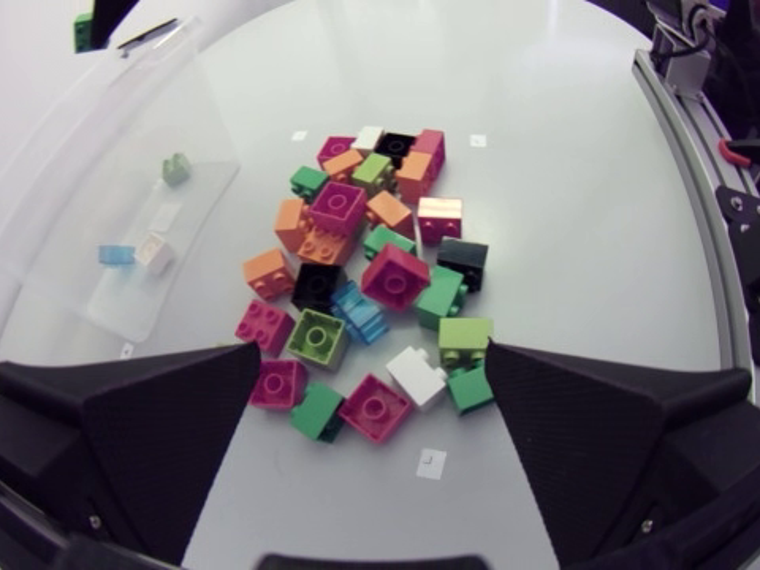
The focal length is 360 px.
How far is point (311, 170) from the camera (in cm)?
30.0
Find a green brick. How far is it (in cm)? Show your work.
Pixel: (440, 300)
Edge pixels: (426, 326), (455, 272)
Apparent span = √((455 − 426)² + (326 − 272)²) = 61 px
Real span ≈ 3.9 cm
Depth = focal length × real span ÷ apparent span = 360 × 3.9 ÷ 61 = 23.0 cm
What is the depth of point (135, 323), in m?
0.26
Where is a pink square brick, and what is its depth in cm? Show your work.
Pixel: (395, 277)
Edge pixels: (381, 303), (409, 254)
Apparent span = √((409 − 381)² + (303 − 254)²) = 56 px
Real span ≈ 3.7 cm
Depth = focal length × real span ÷ apparent span = 360 × 3.7 ÷ 56 = 23.8 cm
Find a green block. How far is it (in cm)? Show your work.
Pixel: (317, 341)
Edge pixels: (295, 328), (344, 350)
Apparent span = √((344 − 295)² + (350 − 328)²) = 54 px
Real span ≈ 3.7 cm
Depth = focal length × real span ÷ apparent span = 360 × 3.7 ÷ 54 = 24.7 cm
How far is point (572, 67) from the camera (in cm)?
37.9
